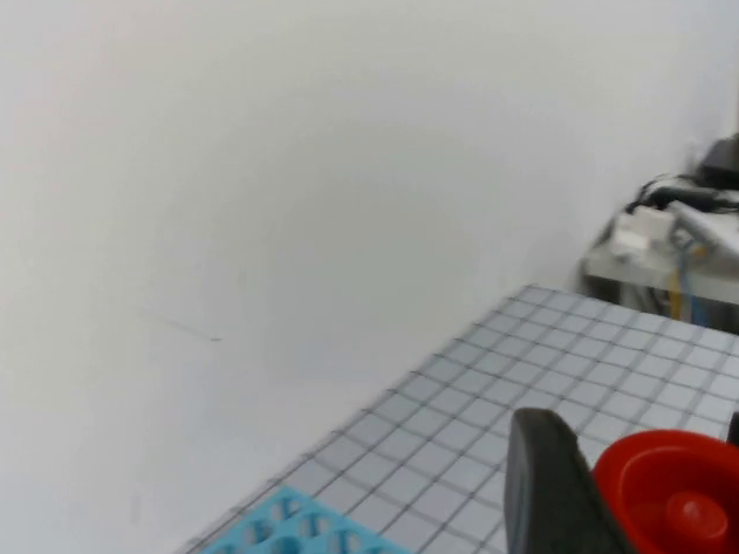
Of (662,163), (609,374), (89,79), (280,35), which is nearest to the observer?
(89,79)

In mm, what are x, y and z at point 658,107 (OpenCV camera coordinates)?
(445, -262, 1106)

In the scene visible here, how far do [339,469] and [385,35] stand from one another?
0.38m

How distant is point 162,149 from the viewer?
462mm

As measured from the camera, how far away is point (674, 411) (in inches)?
27.28

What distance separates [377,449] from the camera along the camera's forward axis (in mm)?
653

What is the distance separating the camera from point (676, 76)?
1133 mm

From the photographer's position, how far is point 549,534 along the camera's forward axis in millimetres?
76

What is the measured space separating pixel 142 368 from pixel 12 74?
8.00 inches

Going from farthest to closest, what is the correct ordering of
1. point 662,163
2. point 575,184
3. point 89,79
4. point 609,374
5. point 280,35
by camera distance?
point 662,163
point 575,184
point 609,374
point 280,35
point 89,79

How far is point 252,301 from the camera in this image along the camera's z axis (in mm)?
553

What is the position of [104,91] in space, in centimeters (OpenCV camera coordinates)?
(-15.6, -10.9, 42.5)

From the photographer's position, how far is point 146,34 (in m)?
0.44

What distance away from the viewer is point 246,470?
590 millimetres

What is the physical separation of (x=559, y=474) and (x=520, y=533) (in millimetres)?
15

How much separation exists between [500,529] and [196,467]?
0.24 metres

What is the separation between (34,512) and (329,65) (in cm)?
37.8

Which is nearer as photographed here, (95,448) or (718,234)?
(95,448)

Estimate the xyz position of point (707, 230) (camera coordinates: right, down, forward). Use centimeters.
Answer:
(47.8, -6.6, 101.3)

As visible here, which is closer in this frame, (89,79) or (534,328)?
(89,79)

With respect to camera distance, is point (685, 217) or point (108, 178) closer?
point (108, 178)

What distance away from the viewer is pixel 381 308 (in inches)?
26.91

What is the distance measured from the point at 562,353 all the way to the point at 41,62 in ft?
2.01
